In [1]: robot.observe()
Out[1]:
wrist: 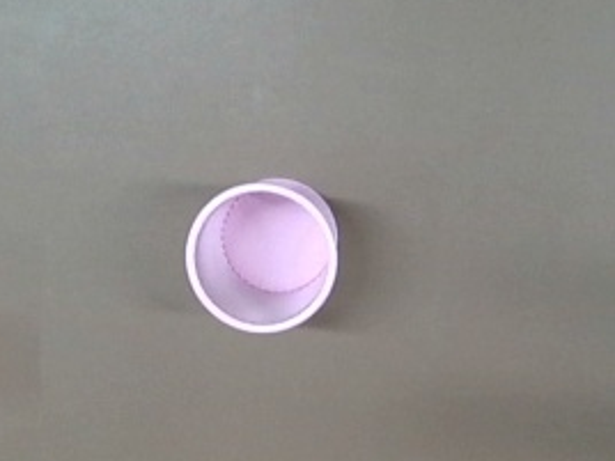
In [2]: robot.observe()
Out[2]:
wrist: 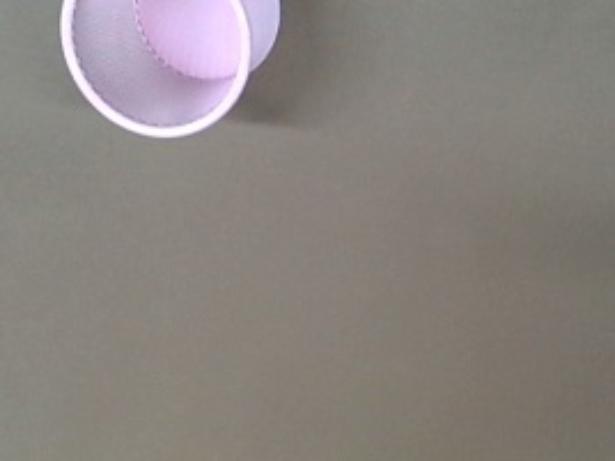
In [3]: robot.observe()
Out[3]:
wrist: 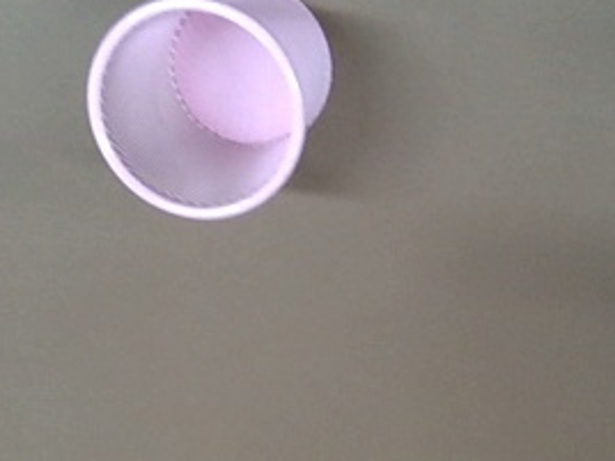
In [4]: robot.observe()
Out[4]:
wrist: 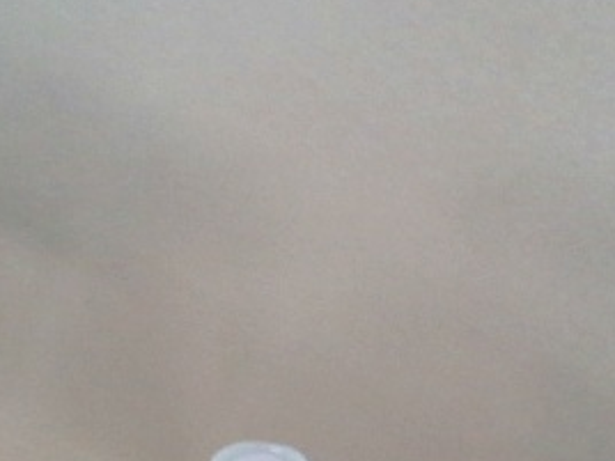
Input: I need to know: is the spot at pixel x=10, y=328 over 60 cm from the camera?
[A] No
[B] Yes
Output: [A] No
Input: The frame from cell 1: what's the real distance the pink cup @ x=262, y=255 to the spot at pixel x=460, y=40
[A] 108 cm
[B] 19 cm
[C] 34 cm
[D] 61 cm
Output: [B] 19 cm
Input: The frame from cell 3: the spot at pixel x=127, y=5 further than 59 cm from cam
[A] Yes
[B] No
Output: [B] No
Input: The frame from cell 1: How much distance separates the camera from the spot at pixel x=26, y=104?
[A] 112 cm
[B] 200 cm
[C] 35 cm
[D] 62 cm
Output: [D] 62 cm
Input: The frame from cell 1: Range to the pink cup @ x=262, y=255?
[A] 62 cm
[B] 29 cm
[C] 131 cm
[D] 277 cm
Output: [A] 62 cm
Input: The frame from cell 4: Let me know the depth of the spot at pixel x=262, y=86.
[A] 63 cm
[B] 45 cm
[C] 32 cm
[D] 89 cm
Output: [C] 32 cm
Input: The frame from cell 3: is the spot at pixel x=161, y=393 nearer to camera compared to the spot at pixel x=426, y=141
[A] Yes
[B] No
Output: [B] No
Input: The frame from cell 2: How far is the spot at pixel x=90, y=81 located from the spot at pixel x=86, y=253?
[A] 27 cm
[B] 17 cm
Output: [B] 17 cm
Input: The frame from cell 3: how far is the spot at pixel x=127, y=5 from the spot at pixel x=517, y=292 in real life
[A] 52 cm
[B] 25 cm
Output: [B] 25 cm
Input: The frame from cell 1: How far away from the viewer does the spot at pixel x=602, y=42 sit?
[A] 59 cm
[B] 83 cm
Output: [A] 59 cm
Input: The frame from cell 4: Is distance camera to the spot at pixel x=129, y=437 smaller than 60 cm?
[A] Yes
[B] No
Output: [A] Yes
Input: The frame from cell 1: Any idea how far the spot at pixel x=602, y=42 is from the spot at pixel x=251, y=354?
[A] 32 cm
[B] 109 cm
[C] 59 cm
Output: [A] 32 cm
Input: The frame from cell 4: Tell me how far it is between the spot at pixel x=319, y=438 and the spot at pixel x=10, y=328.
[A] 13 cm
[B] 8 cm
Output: [A] 13 cm
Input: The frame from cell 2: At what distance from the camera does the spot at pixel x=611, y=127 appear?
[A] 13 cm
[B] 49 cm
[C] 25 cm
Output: [B] 49 cm
